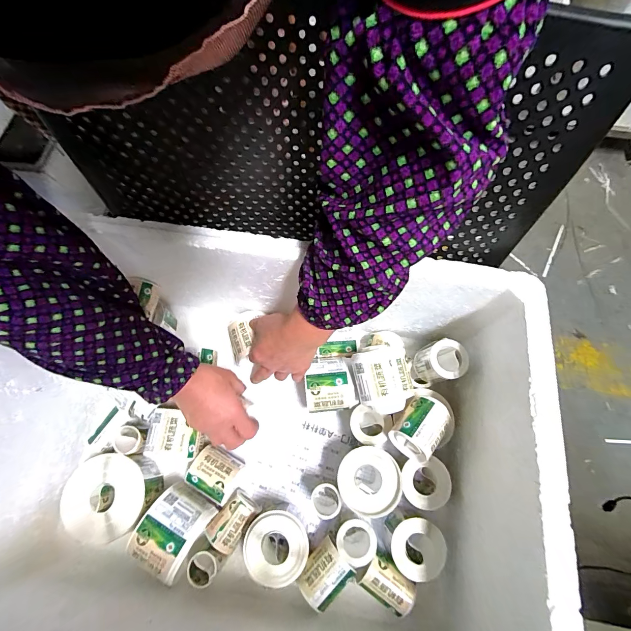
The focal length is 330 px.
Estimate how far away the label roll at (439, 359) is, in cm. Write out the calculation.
Edge pixels: (411, 362), (468, 362)
Actual size ≈ 7.6 cm
Size in pixels = 468 - 411 = 57 px
Distance = focal length × actual size / size in pixels = 330 × 7.6 / 57 = 44.0 cm
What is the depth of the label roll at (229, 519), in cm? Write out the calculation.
Edge pixels: (250, 499), (212, 548)
Actual size ≈ 8.1 cm
Size in pixels = √((250 - 212)² + (548 - 499)²) = 62 px
Distance = focal length × actual size / size in pixels = 330 × 8.1 / 62 = 43.1 cm
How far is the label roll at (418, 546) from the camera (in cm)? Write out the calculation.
Edge pixels: (418, 517), (418, 583)
Actual size ≈ 8.2 cm
Size in pixels = 583 - 517 = 66 px
Distance = focal length × actual size / size in pixels = 330 × 8.2 / 66 = 41.0 cm
